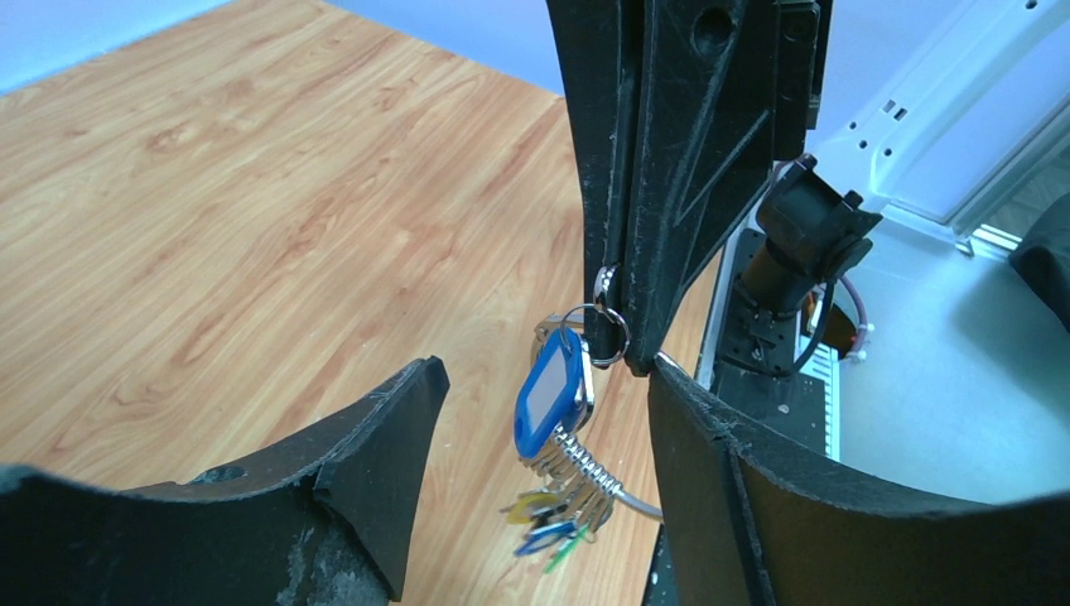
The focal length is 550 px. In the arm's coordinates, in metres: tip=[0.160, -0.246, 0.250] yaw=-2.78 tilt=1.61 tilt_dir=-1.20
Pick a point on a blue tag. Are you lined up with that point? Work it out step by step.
Blue tag: pixel (552, 394)
Going straight down, the gripper lands at: (539, 371)
Gap right in the picture ≈ 0.001 m
Gap up in the picture ≈ -0.011 m
Picture right, in the arm's axes = (cos(yaw), sin(yaw)) = (cos(-2.78), sin(-2.78)) = (-0.935, -0.354)
Picture up, in the arm's axes = (-sin(yaw), cos(yaw)) = (0.354, -0.935)
Move = gap right × picture right + gap up × picture up = 0.001 × (-0.935, -0.354) + (-0.011) × (0.354, -0.935) = (-0.005, 0.010) m
Goal = tip + move = (0.160, -0.246) + (-0.005, 0.010) = (0.155, -0.236) m
Distance to move = √((-0.005)² + 0.010²) = 0.011 m
Lined up (within 0.02 m)? 0.011 < 0.02, so yes
